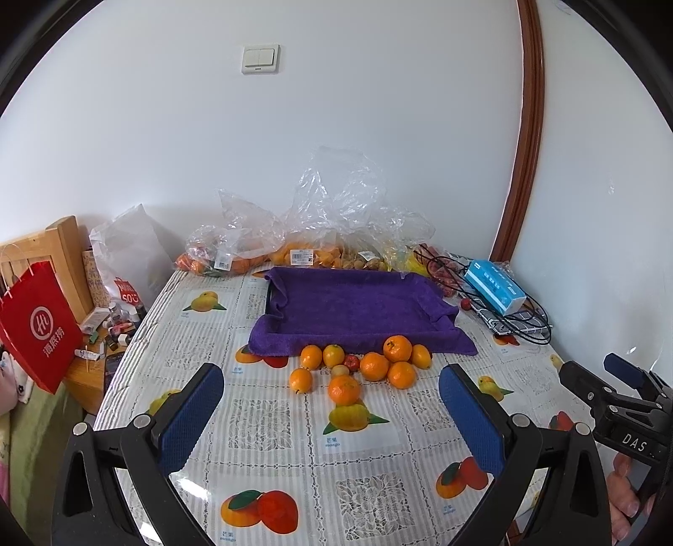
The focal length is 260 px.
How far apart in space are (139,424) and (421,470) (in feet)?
1.008

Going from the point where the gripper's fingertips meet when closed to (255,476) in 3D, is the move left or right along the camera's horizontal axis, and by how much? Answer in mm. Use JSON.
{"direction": "left", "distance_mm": 84}

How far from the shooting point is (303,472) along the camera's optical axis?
0.236 meters

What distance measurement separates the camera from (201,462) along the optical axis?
0.722 feet

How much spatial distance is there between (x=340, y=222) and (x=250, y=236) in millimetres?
181

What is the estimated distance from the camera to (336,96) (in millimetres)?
497

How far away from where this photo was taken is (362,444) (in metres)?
0.272

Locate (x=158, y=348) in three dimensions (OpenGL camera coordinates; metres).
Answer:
(-0.287, -0.095, -0.349)

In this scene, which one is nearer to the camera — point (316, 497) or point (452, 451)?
point (316, 497)

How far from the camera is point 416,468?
0.812 ft

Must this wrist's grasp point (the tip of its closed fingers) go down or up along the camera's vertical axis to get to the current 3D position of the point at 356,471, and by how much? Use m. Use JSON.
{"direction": "down", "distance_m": 0.172}

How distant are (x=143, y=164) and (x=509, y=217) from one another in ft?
3.683

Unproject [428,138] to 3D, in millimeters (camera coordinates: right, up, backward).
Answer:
(258, 410, -572)

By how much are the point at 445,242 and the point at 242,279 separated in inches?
23.95

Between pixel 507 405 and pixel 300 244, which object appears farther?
pixel 300 244

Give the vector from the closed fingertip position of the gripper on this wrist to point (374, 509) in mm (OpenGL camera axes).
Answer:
(46, -202, -72)

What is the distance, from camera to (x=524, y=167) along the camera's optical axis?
578mm

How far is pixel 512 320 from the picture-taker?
50.4 cm

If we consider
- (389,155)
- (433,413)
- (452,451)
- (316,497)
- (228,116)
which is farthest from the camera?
(389,155)

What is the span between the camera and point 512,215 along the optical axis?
26.37 inches

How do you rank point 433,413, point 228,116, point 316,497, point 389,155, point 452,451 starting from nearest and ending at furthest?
1. point 316,497
2. point 452,451
3. point 433,413
4. point 228,116
5. point 389,155

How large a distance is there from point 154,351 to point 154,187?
0.489m

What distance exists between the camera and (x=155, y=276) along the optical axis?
1.811 feet

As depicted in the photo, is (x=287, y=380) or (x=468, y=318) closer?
(x=287, y=380)

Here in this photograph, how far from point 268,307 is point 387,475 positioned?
0.319 meters

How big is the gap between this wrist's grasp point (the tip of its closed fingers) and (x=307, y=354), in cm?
24.2

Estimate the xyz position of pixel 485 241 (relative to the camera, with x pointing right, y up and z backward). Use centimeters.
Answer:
(52.2, 16.9, -76.2)
